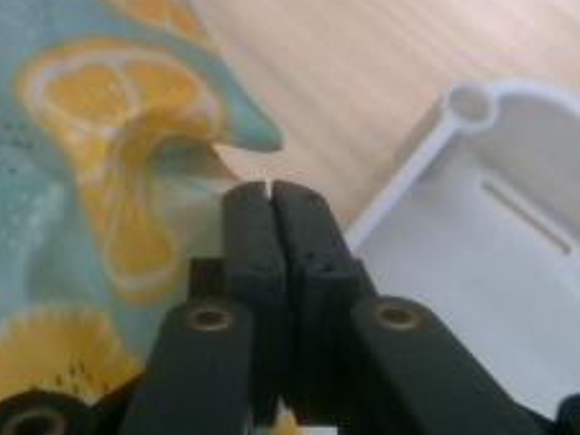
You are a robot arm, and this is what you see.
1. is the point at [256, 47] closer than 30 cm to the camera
Yep.
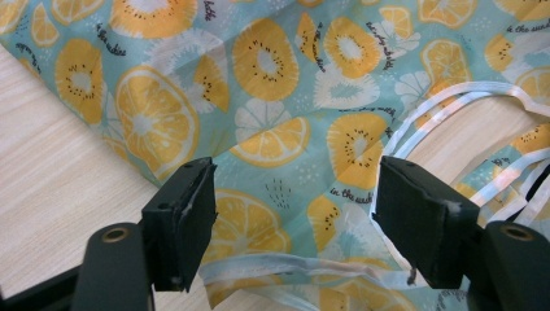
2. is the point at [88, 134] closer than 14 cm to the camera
Nope.
